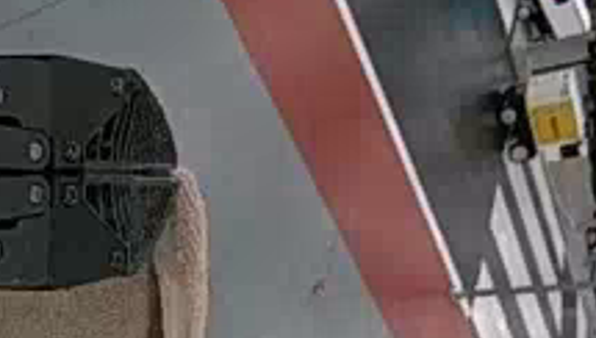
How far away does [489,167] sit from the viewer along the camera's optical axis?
15.180ft

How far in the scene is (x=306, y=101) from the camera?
2444 mm

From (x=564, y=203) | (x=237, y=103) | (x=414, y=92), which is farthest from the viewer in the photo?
(x=564, y=203)

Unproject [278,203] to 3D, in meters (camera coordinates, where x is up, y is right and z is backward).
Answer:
(-0.123, -0.059, -2.155)

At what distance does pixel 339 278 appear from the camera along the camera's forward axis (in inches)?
95.29

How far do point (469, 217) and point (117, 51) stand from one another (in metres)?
2.926

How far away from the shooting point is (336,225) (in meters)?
2.466

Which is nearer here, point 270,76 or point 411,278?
point 270,76

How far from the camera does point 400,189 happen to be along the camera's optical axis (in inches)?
121.31

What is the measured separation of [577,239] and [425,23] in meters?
4.612

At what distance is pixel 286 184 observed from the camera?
7.289ft

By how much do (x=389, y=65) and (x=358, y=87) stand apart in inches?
17.83

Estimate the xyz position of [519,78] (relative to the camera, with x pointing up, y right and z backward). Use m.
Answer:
(0.971, 2.390, -6.200)

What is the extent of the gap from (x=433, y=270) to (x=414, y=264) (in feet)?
0.866

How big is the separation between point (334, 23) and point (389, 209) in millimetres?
928

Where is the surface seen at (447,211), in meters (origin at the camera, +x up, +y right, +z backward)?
(-0.267, 0.939, -3.653)

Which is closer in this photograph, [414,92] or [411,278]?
[411,278]

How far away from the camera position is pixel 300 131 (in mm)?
2361

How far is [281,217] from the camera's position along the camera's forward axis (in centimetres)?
215.0

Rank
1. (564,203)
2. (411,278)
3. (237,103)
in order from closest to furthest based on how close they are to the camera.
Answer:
(237,103)
(411,278)
(564,203)

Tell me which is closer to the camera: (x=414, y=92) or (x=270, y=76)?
(x=270, y=76)

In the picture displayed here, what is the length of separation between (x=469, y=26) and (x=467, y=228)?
1.906 metres

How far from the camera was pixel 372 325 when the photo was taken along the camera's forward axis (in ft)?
8.446
